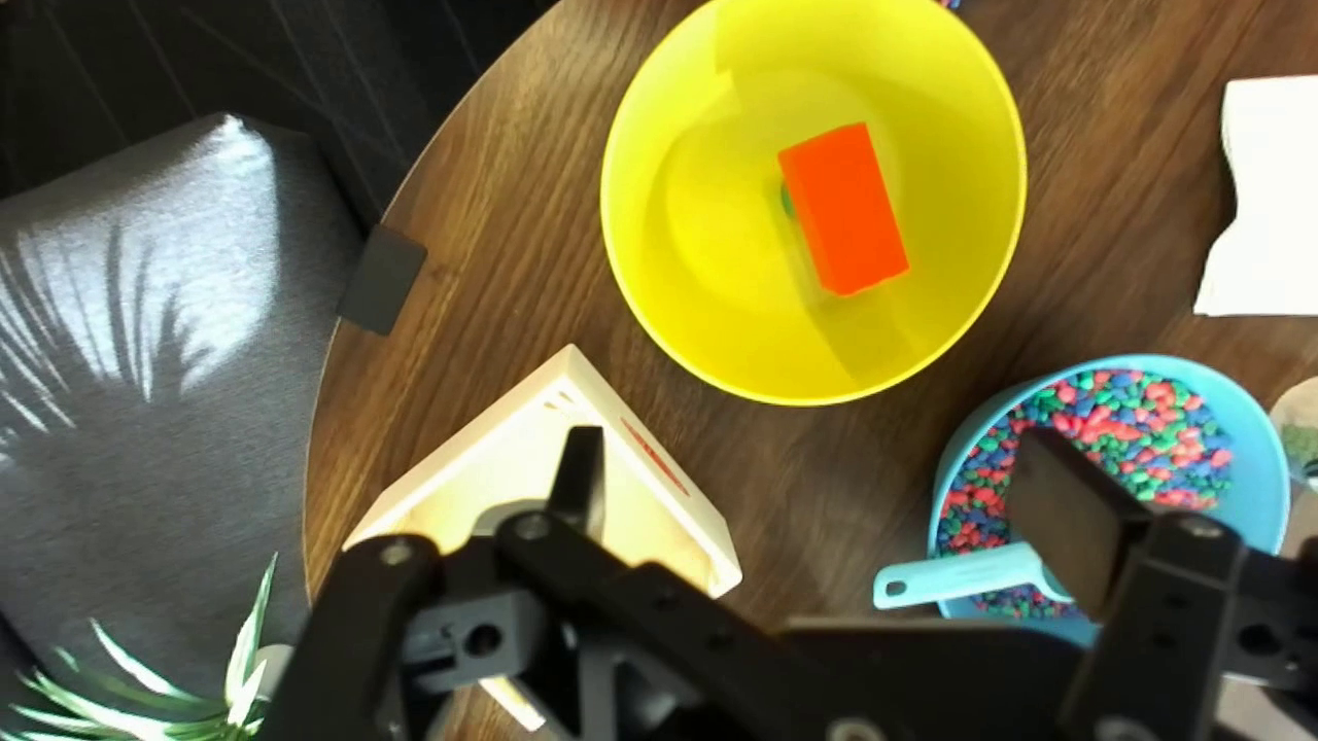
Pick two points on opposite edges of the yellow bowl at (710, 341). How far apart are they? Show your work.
Real size ~ 17.5 cm
Edges: (600, 203), (1025, 203)
Size in pixels = 1025 - 600 = 425 px
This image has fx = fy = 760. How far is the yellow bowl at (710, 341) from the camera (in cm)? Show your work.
Depth = focal length * real size / size in pixels = 760 * 17.5 / 425 = 31.3 cm
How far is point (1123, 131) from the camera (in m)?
0.38
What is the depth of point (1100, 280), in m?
0.40
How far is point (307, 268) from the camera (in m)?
1.03
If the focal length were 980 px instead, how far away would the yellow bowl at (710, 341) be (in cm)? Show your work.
Depth = focal length * real size / size in pixels = 980 * 17.5 / 425 = 40.4 cm
